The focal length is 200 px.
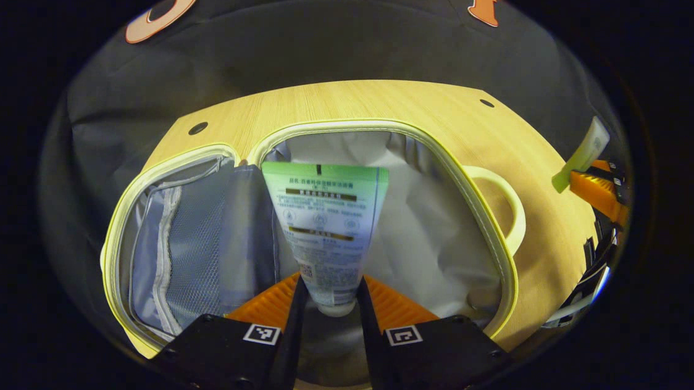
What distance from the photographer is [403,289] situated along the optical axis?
0.161m

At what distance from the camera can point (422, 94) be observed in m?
0.433

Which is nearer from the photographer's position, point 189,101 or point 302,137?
point 302,137

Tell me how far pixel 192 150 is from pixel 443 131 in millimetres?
428

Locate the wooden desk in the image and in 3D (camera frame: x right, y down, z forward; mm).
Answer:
(370,100), at (58, -245, 402)

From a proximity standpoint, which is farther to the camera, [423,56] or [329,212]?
[423,56]

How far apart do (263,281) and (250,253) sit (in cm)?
2.7

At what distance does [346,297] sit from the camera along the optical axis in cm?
11.7

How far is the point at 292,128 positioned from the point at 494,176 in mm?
314

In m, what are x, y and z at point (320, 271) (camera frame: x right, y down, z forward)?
(-0.013, 0.046, 0.097)

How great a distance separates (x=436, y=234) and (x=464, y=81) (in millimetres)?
649

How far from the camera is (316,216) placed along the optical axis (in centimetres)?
7.5

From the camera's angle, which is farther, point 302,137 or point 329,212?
point 302,137

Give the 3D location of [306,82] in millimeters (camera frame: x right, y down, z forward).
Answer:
(-103, -343, 445)

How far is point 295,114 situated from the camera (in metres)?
0.366

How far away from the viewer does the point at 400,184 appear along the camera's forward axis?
23.2cm

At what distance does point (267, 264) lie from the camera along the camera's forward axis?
5.69 inches

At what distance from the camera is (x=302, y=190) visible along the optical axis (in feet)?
0.234
